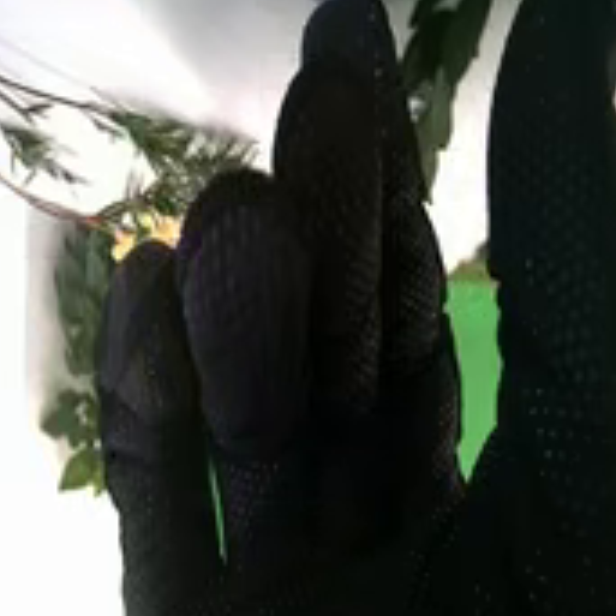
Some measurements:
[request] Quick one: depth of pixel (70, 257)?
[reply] I'd say 284 cm.
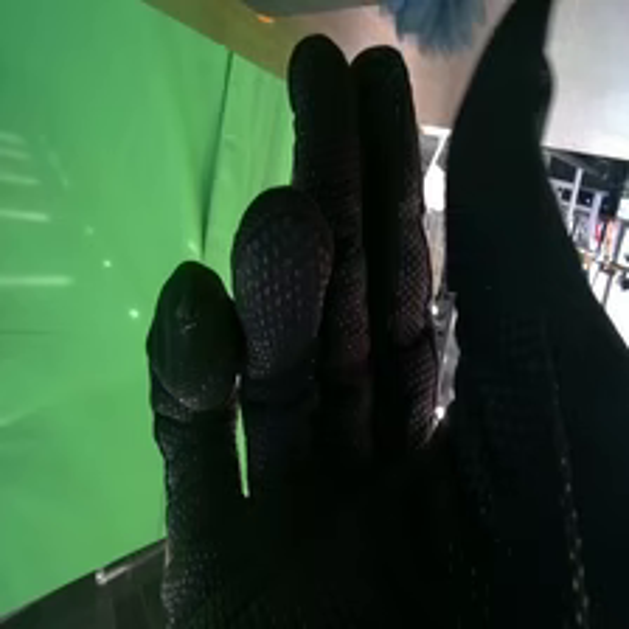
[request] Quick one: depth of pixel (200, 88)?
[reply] I'd say 103 cm.
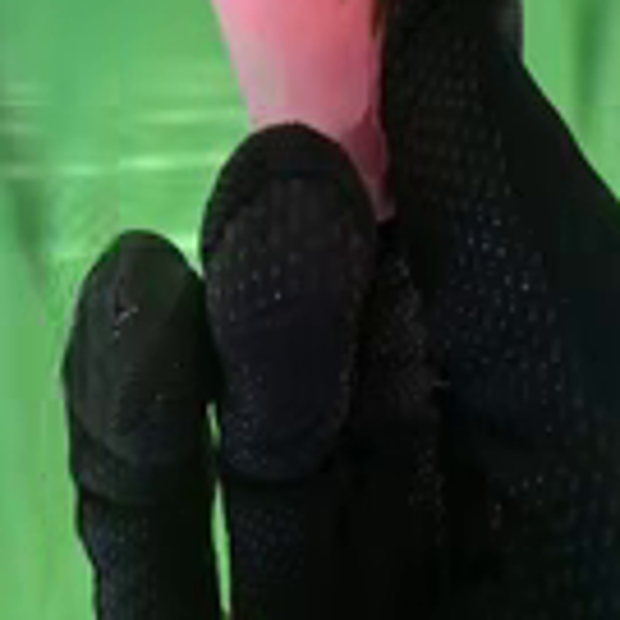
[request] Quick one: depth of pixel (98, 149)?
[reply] I'd say 115 cm.
